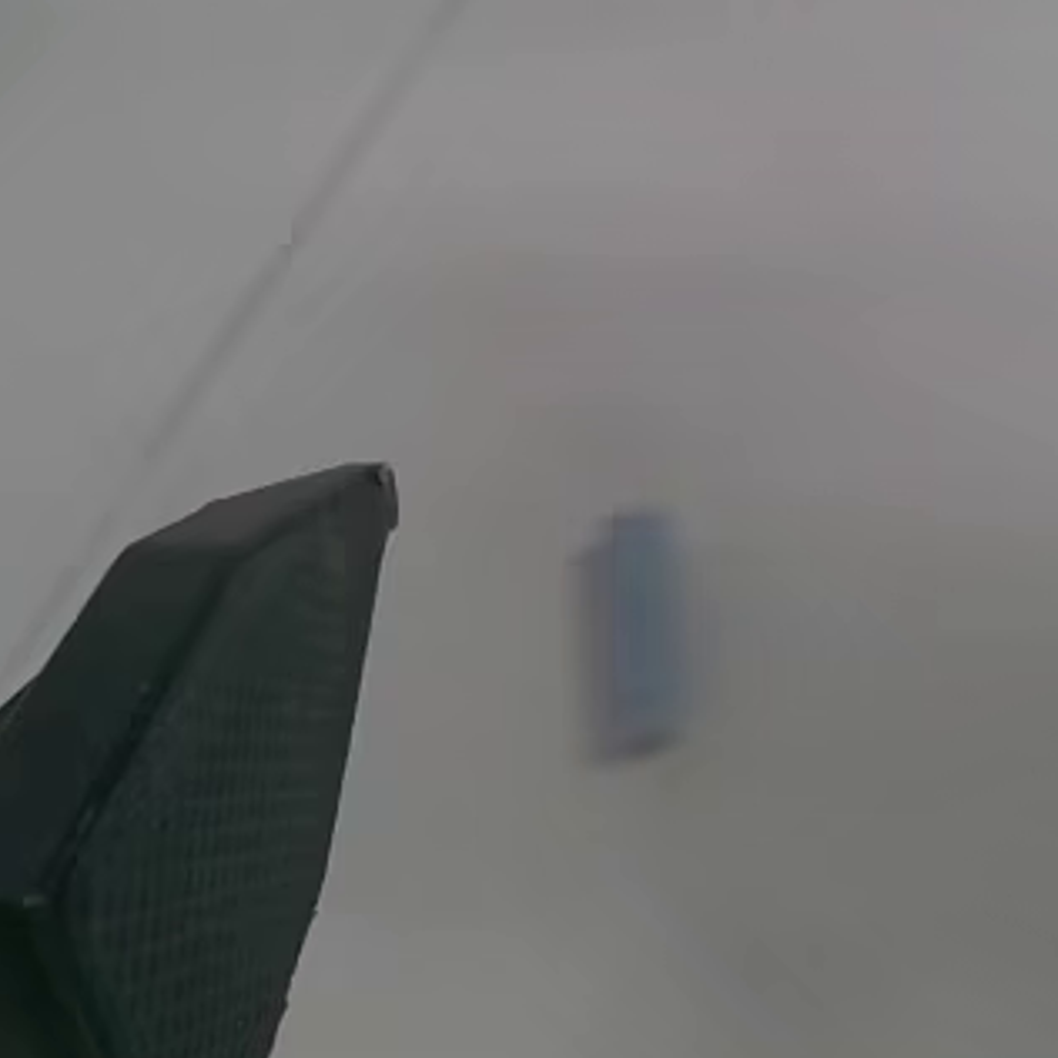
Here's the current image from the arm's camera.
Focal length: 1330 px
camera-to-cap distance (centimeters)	18
